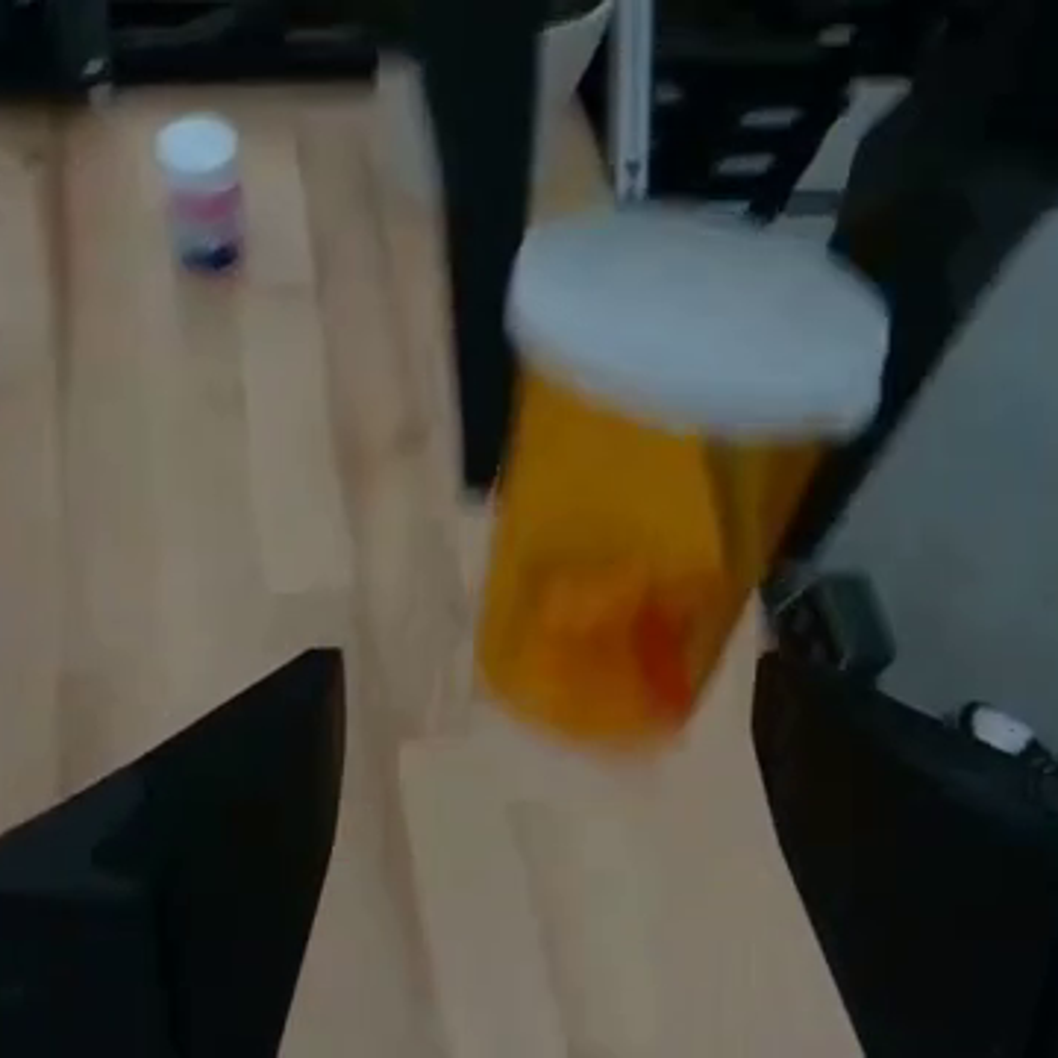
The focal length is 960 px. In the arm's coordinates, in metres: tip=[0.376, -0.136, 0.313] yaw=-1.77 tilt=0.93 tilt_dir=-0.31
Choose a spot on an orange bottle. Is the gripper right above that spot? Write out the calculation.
Orange bottle: pixel (636, 486)
Going straight down, the gripper lands at: (388, 1019)
Gap right in the image ~ 0.007 m
Gap up in the image ~ 0.022 m
Image right, in the arm's axes = (cos(yaw), sin(yaw)) = (cos(-1.77), sin(-1.77)) = (-0.198, -0.980)
Image up, in the arm's axes = (-sin(yaw), cos(yaw)) = (0.980, -0.198)
Move = gap right * image right + gap up * image up = 0.007 * (-0.198, -0.980) + 0.022 * (0.980, -0.198) = (0.020, -0.011) m
Target = tip + move = (0.376, -0.136) + (0.020, -0.011) = (0.396, -0.147) m
Length of the move = sqrt(0.020**2 + (-0.011)**2) = 0.023 m
Lined up (within 0.02 m)? 0.023 >= 0.02, so no
